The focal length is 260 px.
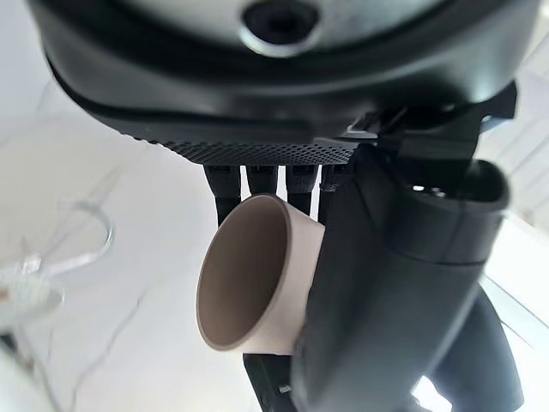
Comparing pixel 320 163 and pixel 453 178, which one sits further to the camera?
pixel 320 163

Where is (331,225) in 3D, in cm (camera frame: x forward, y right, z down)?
(7.2, 1.2, 0.3)

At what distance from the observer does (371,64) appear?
49 millimetres

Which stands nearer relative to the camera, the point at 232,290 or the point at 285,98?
the point at 285,98

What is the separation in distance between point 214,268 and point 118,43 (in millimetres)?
99

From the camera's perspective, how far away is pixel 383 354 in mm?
73

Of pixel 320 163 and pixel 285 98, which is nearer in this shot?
pixel 285 98

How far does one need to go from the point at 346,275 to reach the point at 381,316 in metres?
0.01

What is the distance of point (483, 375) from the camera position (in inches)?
3.08

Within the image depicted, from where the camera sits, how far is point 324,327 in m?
0.08

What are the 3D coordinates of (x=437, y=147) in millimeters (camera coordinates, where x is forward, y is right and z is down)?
(56, 32, -15)

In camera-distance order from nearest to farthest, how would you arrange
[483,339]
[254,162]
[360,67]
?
1. [360,67]
2. [483,339]
3. [254,162]

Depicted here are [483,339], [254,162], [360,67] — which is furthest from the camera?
[254,162]

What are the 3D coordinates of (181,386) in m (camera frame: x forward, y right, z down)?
(0.641, -0.259, 0.418)

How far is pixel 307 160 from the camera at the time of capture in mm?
117

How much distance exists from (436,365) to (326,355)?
0.102 feet

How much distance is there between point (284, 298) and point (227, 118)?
61 mm

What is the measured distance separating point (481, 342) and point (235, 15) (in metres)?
0.10

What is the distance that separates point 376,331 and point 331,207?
35 millimetres

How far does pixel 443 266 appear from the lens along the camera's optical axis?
57mm

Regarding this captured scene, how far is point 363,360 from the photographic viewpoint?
75 millimetres

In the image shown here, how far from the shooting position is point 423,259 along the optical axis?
57 mm

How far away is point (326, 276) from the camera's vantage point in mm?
74
